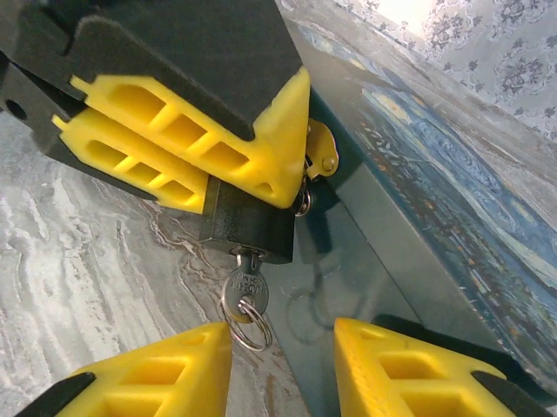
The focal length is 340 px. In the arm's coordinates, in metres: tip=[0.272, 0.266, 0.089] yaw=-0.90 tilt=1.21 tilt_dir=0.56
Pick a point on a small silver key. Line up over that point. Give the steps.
Small silver key: pixel (246, 284)
Spot straight below the gripper: (236, 400)
Gap right in the image ≈ -0.012 m (as if seen from straight overhead; perspective puts the point's pixel right of the landing spot)
Gap up in the image ≈ 0.012 m
Image right, in the arm's axes = (cos(yaw), sin(yaw)) = (cos(-0.90), sin(-0.90)) = (0.622, -0.783)
Image up, in the arm's axes = (-sin(yaw), cos(yaw)) = (0.783, 0.622)
Move = gap right · image right + gap up · image up = -0.012 · (0.622, -0.783) + 0.012 · (0.783, 0.622) = (0.002, 0.017) m
Goal = tip + move = (0.272, 0.266) + (0.002, 0.017) = (0.274, 0.283) m
Distance to move = √(0.002² + 0.017²) = 0.017 m
Lined up before the move (within 0.02 m)? 0.017 < 0.02, so yes
